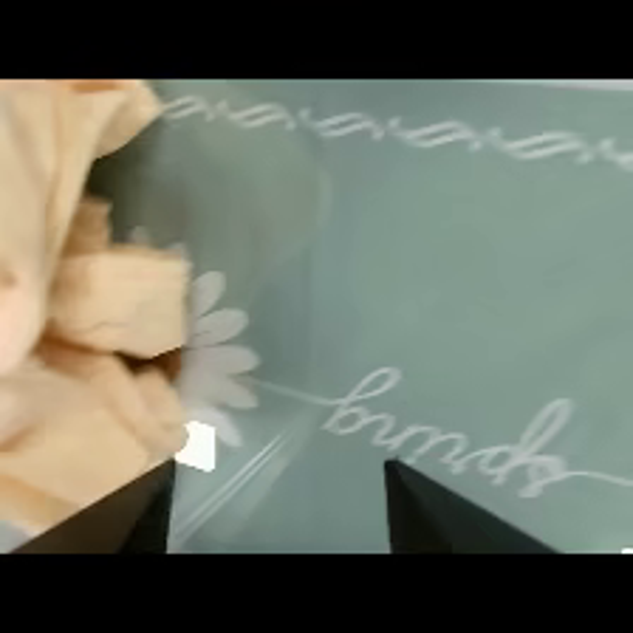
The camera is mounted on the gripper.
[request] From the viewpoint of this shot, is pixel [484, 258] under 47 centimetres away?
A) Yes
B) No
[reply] A
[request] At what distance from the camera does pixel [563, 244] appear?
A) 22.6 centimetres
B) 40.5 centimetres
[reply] A
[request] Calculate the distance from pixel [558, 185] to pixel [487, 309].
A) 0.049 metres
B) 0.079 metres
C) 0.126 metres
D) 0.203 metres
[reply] A
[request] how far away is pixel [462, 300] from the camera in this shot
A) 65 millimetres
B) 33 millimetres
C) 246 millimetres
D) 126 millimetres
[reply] C
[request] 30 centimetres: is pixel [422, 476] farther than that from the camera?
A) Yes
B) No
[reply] B
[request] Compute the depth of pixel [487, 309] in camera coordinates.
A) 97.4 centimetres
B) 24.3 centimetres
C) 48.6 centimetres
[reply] B
